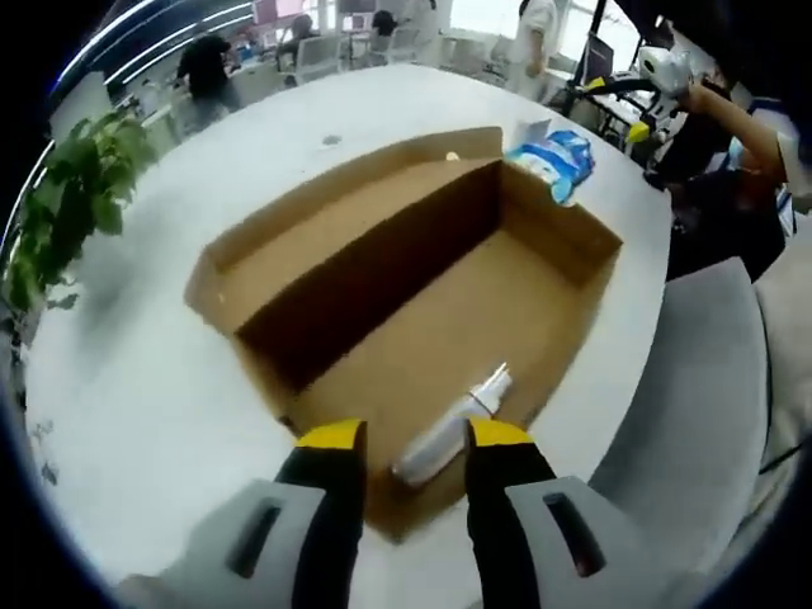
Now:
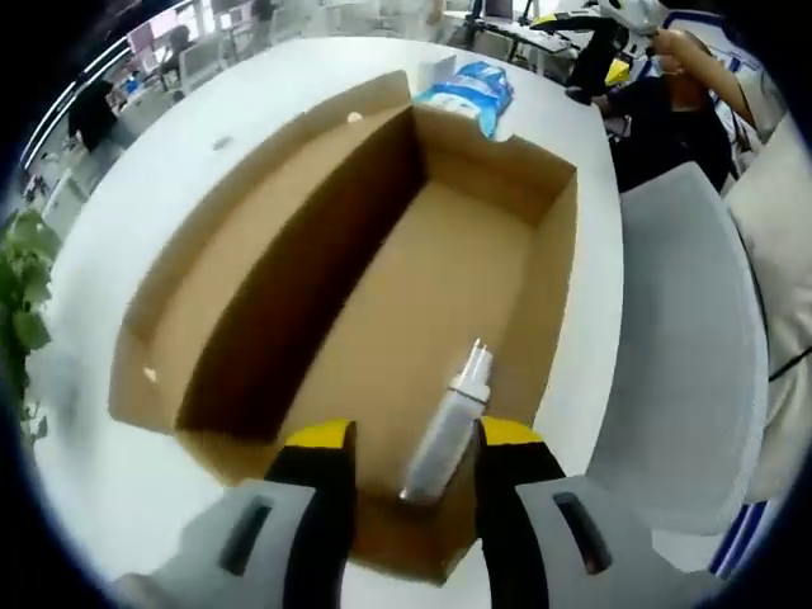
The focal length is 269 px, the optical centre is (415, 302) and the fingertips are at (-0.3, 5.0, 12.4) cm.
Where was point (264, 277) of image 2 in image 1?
[338, 267]
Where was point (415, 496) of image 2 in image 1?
[403, 475]
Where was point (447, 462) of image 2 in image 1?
[439, 457]
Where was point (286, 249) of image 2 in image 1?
[365, 250]
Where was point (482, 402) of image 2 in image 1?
[490, 413]
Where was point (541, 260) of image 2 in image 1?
[573, 313]
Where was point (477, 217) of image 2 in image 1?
[532, 268]
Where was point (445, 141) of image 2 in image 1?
[522, 197]
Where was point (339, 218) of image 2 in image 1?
[420, 236]
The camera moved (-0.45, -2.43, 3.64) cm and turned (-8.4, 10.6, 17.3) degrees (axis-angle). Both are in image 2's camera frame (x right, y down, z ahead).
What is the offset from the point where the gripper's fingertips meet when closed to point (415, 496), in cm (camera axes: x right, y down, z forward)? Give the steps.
Same point in image 1: (403, 475)
Lens distortion: too large to triangulate
Estimated depth ~ 13.3 cm
Right of the camera ~ 0.0 cm
Down from the camera ~ 11.9 cm
From the fingertips = (right, down, depth) - fingertips = (0.0, 11.9, 13.3) - (-0.3, 5.0, 12.4) = (0.3, 6.9, 0.9) cm
Would the fingertips close on that exact spot? no
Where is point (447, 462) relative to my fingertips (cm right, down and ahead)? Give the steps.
Same point in image 1: (439, 457)
Lens distortion: too large to triangulate
Estimated depth ~ 14.2 cm
Right of the camera ~ 1.9 cm
Down from the camera ~ 9.8 cm
From the fingertips = (right, down, depth) - fingertips = (1.9, 9.8, 14.2) - (-0.3, 5.0, 12.4) = (2.2, 4.8, 1.8) cm
Would the fingertips close on that exact spot? no
